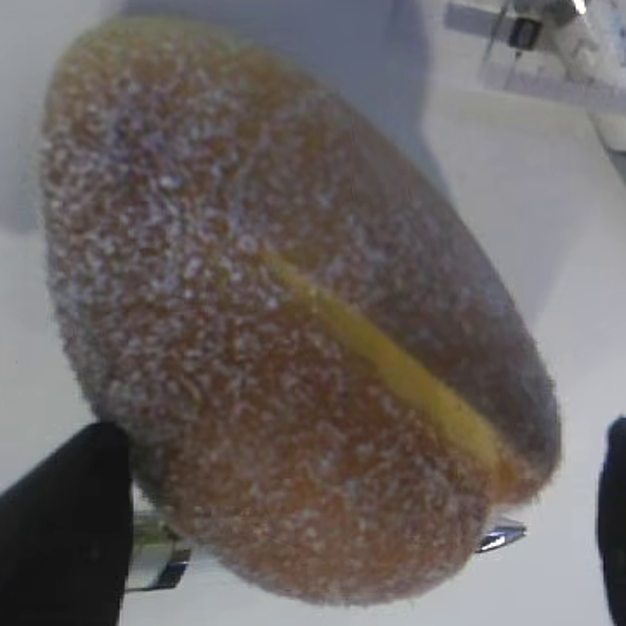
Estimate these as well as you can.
The bread, left or right of the fingertips, and how much? Answer in centimetres.
left 1.0 centimetres
Distance of the bread from the lens?
A) 10.3 centimetres
B) 38.6 centimetres
C) 74.7 centimetres
D) 19.9 centimetres
A
